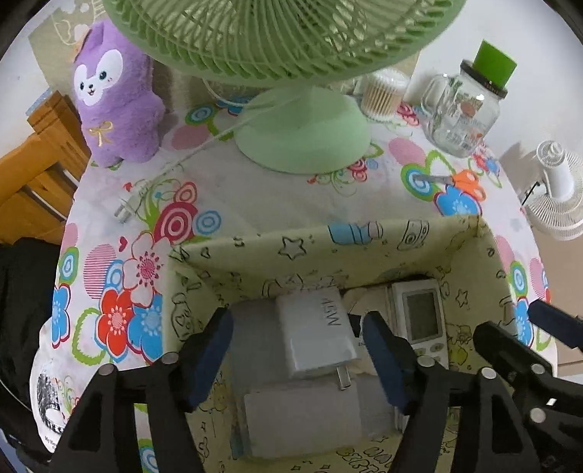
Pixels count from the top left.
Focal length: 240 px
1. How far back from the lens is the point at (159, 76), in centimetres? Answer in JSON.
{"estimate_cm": 24.6}
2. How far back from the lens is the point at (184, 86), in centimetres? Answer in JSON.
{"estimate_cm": 27.7}
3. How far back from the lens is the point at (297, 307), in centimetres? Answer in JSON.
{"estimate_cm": 15.2}
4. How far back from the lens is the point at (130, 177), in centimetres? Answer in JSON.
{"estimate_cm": 25.2}
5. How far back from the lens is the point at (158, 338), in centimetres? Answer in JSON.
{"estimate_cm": 17.3}
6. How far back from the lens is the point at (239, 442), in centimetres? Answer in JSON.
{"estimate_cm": 10.8}
